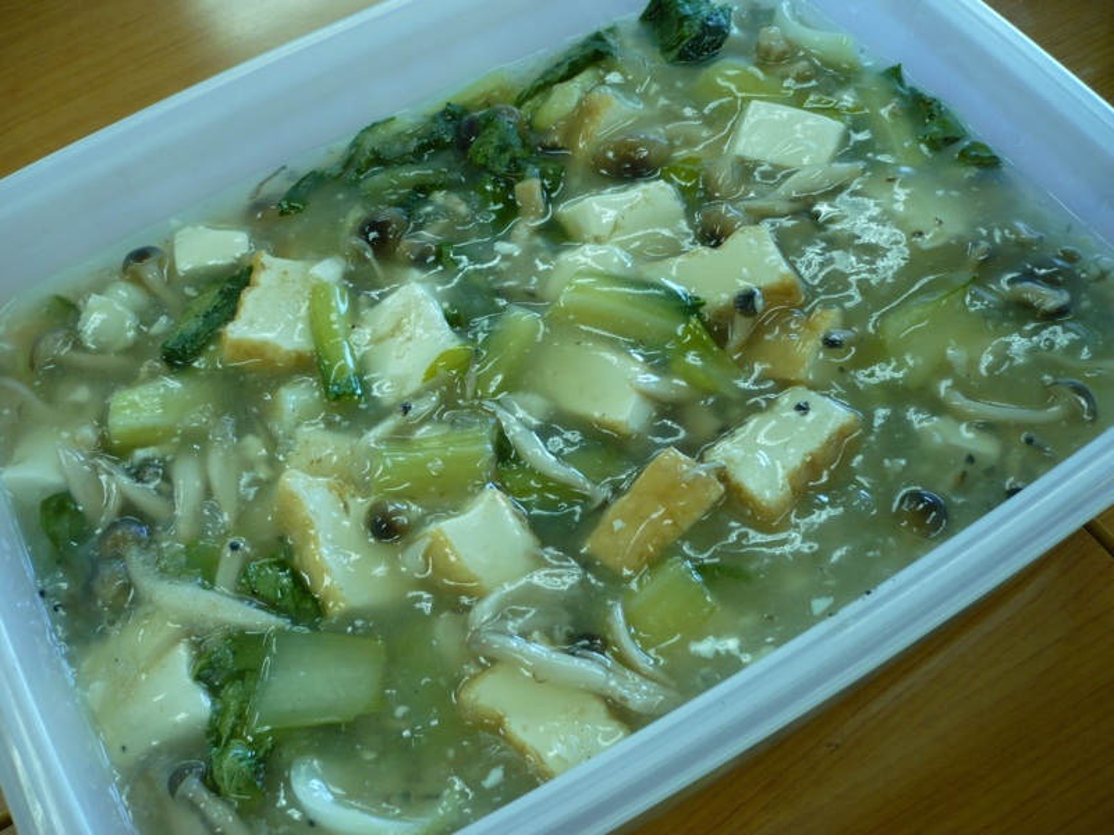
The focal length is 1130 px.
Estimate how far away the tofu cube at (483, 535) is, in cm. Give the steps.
Edge pixels: (432, 574), (525, 518)
Actual size ~ 3.1 cm
Size in the image = sqrt((525 - 432)**2 + (574 - 518)**2) = 109 px
Depth = focal length * actual size / size in the image = 1130 * 3.1 / 109 = 32.1 cm
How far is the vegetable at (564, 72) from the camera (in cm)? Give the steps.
Edge pixels: (513, 103), (616, 46)
Actual size ~ 5.1 cm
Size in the image = sqrt((616 - 513)**2 + (103 - 46)**2) = 118 px
Depth = focal length * actual size / size in the image = 1130 * 5.1 / 118 = 48.8 cm
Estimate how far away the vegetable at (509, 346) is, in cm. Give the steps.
Edge pixels: (530, 311), (479, 396)
Actual size ~ 3.5 cm
Size in the image = sqrt((530 - 479)**2 + (396 - 311)**2) = 99 px
Depth = focal length * actual size / size in the image = 1130 * 3.5 / 99 = 39.9 cm
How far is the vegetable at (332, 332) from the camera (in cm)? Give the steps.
Edge pixels: (325, 280), (342, 398)
Actual size ~ 4.5 cm
Size in the image = sqrt((342 - 325)**2 + (398 - 280)**2) = 119 px
Depth = focal length * actual size / size in the image = 1130 * 4.5 / 119 = 42.7 cm
